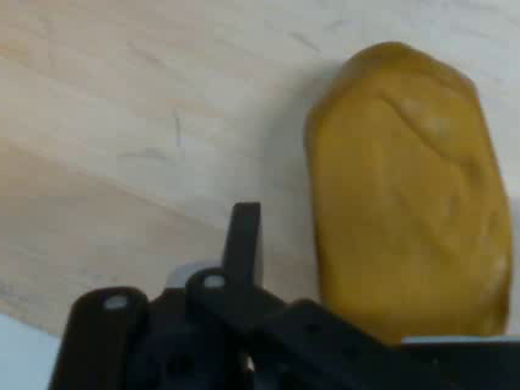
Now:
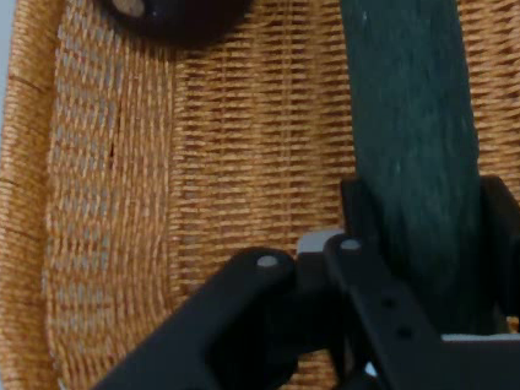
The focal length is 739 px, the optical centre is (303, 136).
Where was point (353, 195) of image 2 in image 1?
moved
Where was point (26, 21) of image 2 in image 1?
out of view
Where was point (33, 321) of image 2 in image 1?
out of view
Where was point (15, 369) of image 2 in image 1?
out of view
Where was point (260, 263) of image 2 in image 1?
on the gripper
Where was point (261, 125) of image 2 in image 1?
out of view
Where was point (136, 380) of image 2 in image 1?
on the gripper
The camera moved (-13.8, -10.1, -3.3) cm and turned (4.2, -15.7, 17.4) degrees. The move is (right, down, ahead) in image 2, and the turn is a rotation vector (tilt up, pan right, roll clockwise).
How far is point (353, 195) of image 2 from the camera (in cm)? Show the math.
Same point in image 1: it moved, so can't triangulate
Estimated depth ~ 17.7 cm
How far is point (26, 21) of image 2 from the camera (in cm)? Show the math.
Same point in image 1: out of view, so can't triangulate
Estimated depth ~ 29.6 cm
